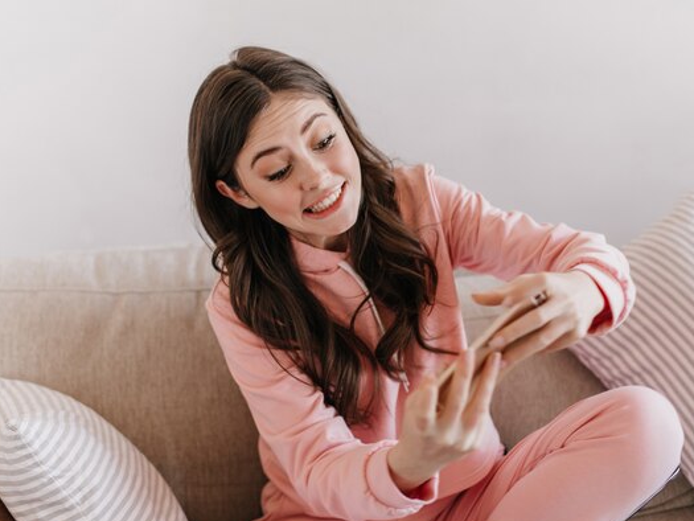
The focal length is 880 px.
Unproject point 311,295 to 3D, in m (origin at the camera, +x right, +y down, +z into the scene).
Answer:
(-0.05, 0.05, 1.33)

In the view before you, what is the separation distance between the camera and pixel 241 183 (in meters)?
1.21

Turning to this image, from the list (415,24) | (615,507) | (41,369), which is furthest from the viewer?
(415,24)

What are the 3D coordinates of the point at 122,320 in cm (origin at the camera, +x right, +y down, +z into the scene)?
(-39, 10, 151)

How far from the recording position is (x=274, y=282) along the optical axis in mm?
1302

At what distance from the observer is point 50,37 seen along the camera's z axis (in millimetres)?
1707

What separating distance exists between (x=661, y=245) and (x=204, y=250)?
808 millimetres

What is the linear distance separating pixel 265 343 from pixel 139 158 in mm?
689

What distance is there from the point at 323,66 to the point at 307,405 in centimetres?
76

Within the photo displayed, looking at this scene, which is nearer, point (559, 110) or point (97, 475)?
point (97, 475)

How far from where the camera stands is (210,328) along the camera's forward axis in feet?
4.98

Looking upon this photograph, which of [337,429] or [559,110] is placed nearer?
[337,429]

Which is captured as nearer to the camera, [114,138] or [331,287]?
[331,287]

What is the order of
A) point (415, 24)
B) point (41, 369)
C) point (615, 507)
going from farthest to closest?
point (415, 24), point (41, 369), point (615, 507)

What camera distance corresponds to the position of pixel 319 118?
1184mm

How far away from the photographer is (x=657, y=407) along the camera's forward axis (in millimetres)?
1206

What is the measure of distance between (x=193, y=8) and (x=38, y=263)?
0.57 m

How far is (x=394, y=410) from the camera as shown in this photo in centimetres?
137

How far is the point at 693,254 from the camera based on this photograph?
1.48m

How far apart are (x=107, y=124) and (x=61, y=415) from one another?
71cm

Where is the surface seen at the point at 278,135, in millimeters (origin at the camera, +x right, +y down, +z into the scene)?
(-90, -163, 1153)

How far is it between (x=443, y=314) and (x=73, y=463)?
0.59 m

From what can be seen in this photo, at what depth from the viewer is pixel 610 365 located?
151 centimetres
